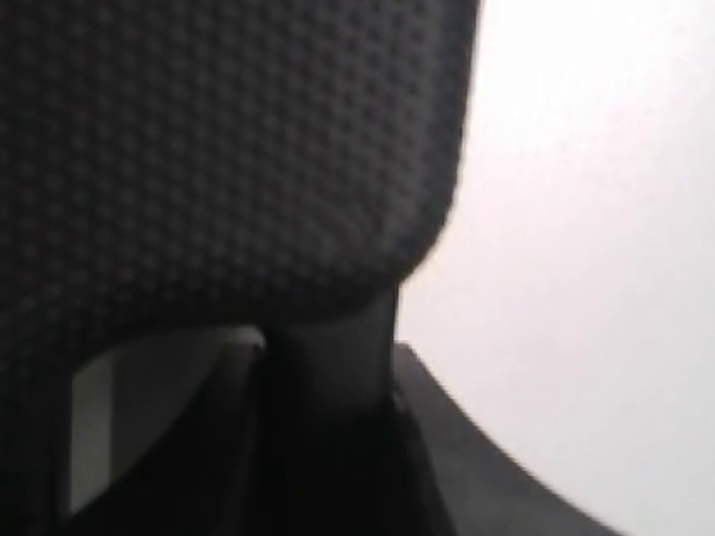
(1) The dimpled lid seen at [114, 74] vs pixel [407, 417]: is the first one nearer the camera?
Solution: yep
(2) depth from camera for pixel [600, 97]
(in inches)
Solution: about 5.4 in
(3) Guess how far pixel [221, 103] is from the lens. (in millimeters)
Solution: about 75 mm
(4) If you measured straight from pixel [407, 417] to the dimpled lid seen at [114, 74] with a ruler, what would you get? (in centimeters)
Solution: about 4.9 cm
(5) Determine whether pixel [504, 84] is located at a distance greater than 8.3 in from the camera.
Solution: nope
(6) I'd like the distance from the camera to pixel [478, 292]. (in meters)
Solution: about 0.141 m
